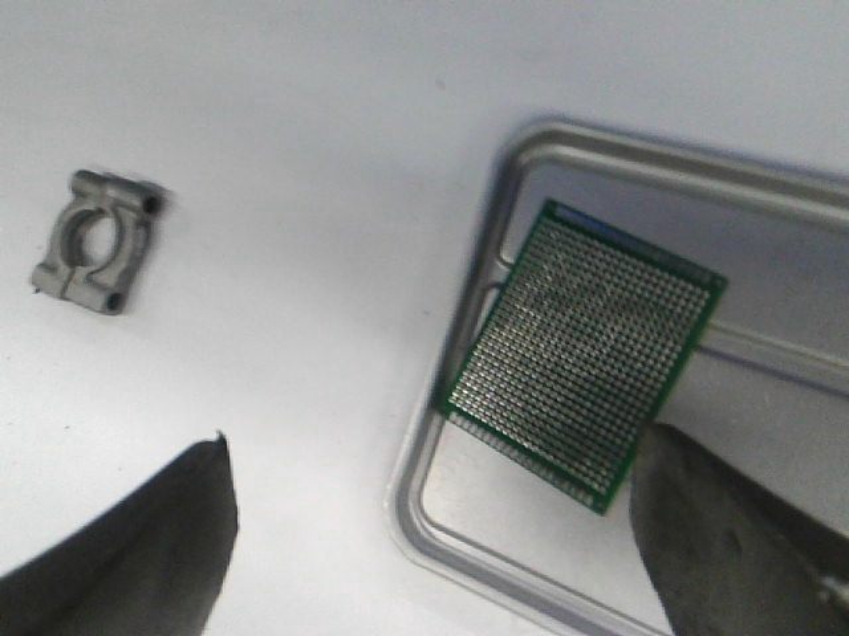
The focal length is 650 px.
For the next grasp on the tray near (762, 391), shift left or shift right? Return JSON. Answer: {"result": "right"}
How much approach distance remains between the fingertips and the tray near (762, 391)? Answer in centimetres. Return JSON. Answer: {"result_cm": 6.3}
